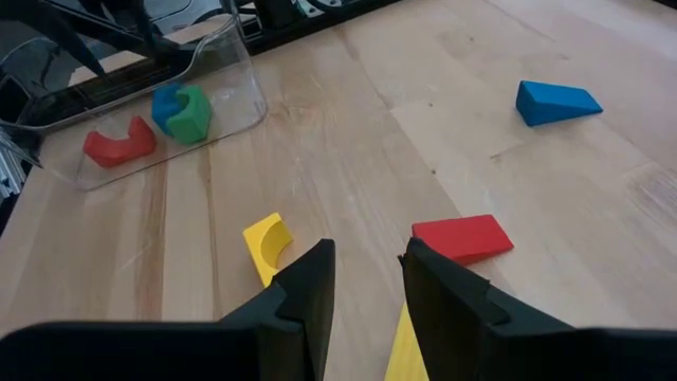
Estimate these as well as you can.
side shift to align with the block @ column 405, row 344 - Right by 2.5 centimeters
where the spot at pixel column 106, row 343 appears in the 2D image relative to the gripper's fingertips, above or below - Below
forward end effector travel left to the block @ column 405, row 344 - 5.4 centimeters
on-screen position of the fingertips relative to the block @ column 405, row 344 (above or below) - Above
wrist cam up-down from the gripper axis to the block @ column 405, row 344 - Down by 9.2 centimeters
